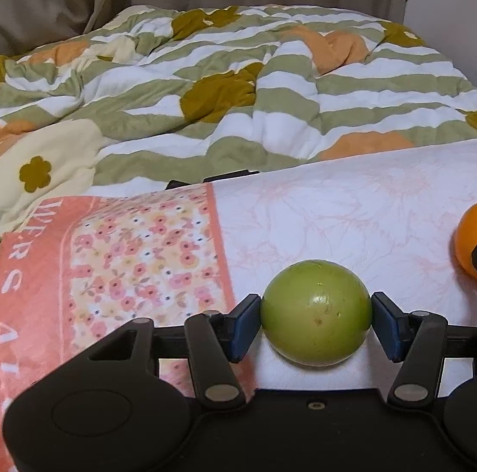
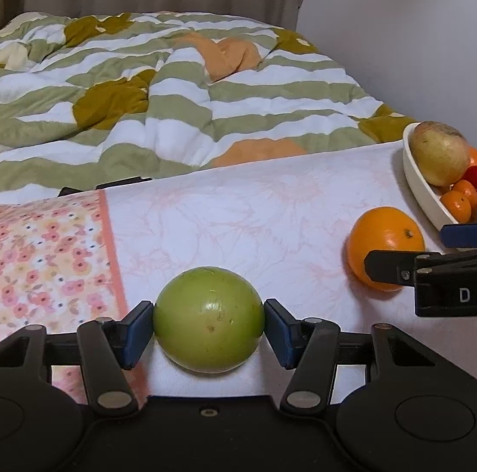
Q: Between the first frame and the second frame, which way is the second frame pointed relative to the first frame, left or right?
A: right
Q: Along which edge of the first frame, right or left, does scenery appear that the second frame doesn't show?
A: left
